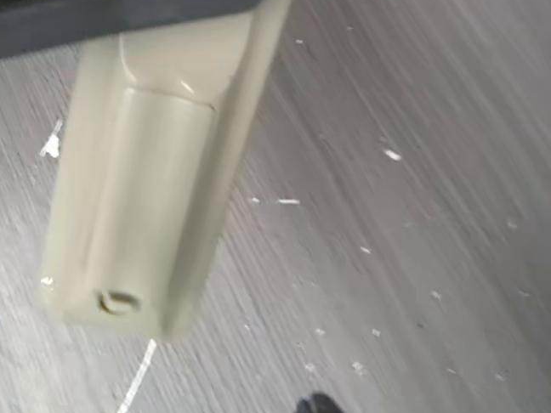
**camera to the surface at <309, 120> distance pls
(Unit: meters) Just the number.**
0.311

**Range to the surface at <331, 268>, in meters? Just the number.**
0.307

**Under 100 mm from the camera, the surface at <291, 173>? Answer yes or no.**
No

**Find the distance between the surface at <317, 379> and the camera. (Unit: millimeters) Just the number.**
303

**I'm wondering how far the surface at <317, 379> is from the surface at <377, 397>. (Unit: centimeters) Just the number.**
2.8

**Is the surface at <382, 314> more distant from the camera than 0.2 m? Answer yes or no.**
Yes

